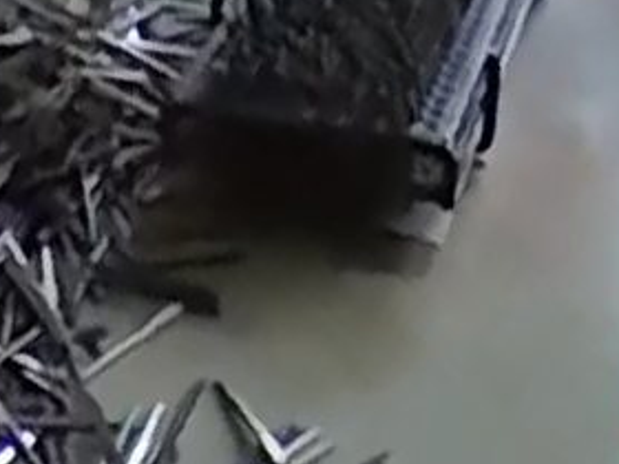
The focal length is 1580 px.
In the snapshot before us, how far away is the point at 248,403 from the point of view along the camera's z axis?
0.725m

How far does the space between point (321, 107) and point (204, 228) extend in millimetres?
84

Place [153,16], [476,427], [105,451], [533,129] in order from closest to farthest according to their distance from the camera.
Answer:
[105,451], [476,427], [533,129], [153,16]

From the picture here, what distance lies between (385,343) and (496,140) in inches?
6.60

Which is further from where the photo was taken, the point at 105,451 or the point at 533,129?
the point at 533,129

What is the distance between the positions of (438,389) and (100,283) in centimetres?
17.0

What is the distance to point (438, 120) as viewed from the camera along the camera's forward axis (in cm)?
77.8

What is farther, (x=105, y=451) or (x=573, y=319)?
(x=573, y=319)

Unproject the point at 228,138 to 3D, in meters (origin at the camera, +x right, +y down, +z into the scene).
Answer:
(-0.040, -0.047, 0.787)

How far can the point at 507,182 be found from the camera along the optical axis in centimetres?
84.1

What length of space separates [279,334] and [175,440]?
83mm

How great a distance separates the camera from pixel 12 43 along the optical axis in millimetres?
927

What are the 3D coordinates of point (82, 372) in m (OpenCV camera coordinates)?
(-0.101, 0.063, 0.709)

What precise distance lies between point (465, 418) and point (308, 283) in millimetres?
97

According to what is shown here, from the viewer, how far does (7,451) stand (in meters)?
0.666

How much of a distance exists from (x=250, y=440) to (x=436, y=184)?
17.0cm

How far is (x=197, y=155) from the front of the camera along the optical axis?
79.2cm

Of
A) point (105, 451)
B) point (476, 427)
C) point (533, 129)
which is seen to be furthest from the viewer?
point (533, 129)

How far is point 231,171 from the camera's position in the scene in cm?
79.3

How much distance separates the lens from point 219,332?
0.739 meters

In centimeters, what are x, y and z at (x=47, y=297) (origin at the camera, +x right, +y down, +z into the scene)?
(-12.4, 3.1, 75.3)

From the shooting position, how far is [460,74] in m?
0.819
